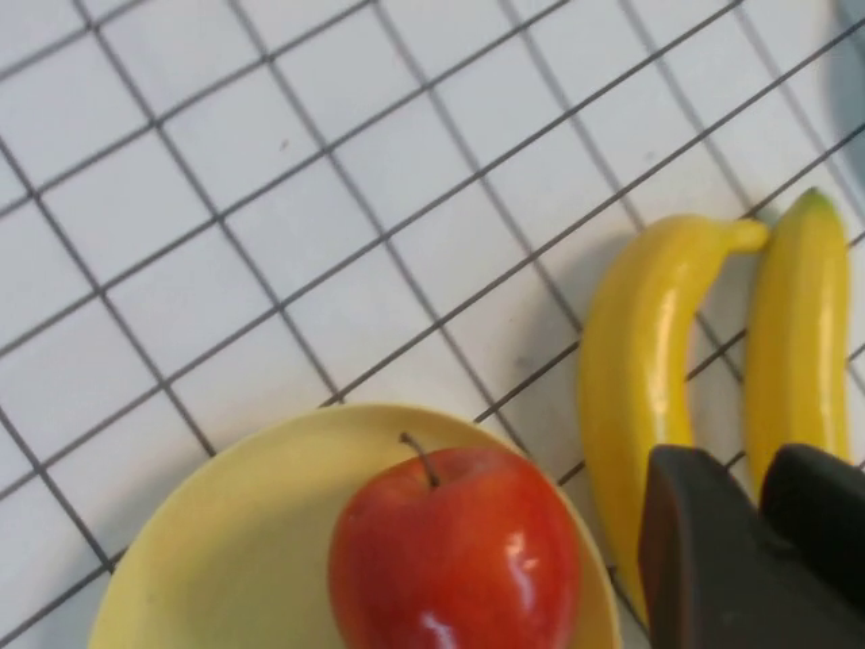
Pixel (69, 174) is 0 centimetres above the table.
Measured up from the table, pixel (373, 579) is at 8 centimetres.
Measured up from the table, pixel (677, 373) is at 5 centimetres.
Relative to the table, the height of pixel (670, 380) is 5 centimetres.
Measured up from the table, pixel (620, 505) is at 4 centimetres.
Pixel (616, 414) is 5 centimetres above the table.
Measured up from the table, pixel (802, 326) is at 4 centimetres.
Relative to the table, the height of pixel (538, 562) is 8 centimetres.
